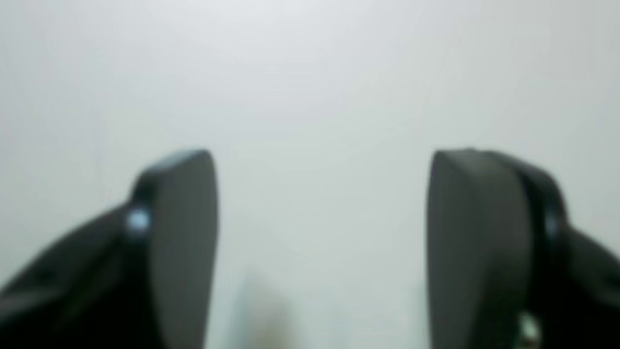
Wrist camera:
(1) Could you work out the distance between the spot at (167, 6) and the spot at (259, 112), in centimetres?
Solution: 4.3 centimetres
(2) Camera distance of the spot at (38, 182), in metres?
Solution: 0.186 metres
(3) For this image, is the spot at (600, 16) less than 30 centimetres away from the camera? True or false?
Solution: true
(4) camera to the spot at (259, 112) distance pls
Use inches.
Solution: 7.2 inches
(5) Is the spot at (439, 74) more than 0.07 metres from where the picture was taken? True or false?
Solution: true
